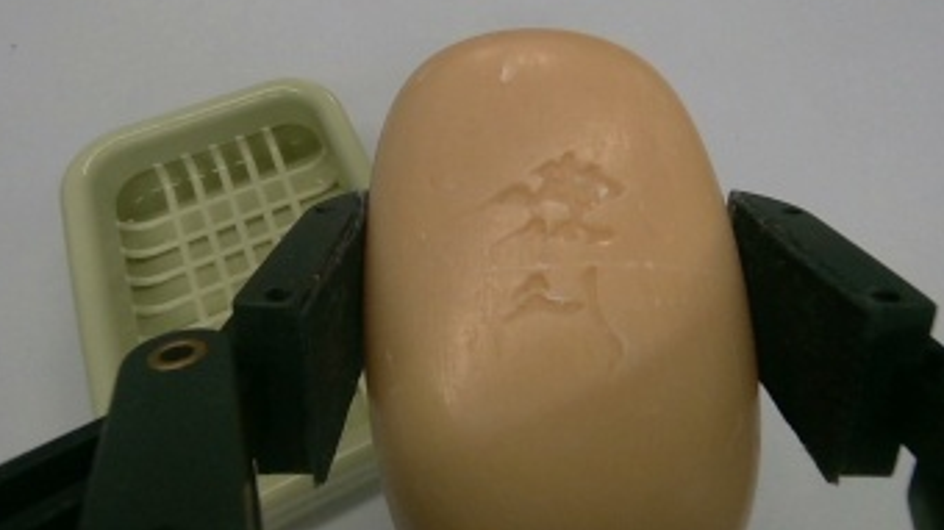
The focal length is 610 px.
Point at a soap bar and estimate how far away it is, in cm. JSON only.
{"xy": [562, 359], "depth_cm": 7.1}
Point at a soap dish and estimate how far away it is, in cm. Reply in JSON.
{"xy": [190, 190], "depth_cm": 19.2}
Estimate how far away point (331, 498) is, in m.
0.154
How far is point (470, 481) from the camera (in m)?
0.069
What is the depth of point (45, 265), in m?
0.194
